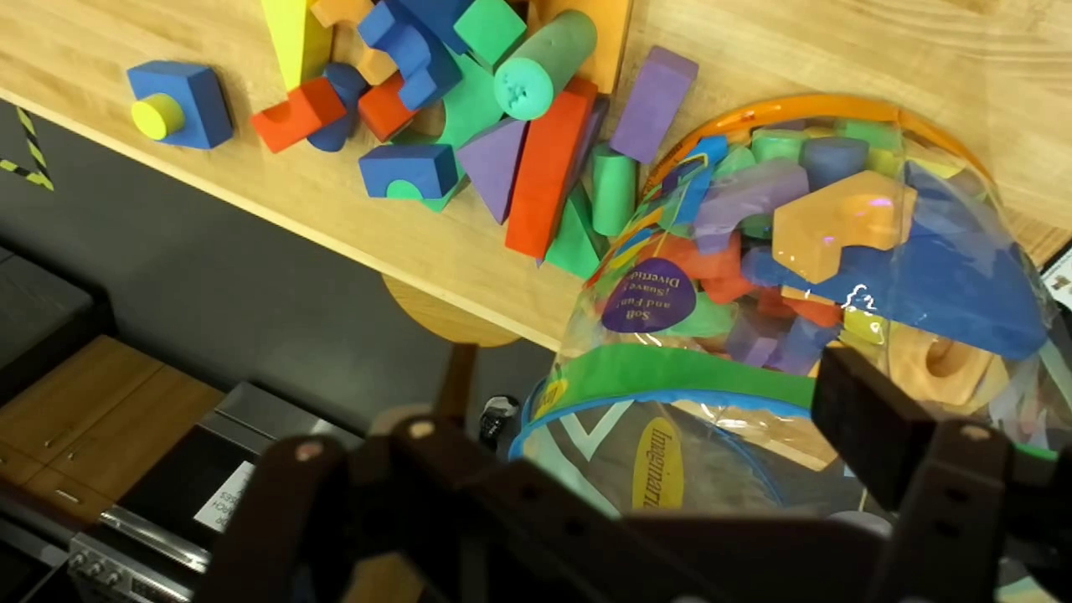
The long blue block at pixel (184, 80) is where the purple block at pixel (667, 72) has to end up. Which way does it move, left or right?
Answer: left
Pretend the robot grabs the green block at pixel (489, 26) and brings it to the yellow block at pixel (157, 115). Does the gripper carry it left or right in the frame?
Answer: left
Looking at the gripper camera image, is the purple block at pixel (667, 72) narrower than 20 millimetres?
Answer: no
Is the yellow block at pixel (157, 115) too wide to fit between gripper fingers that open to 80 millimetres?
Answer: no
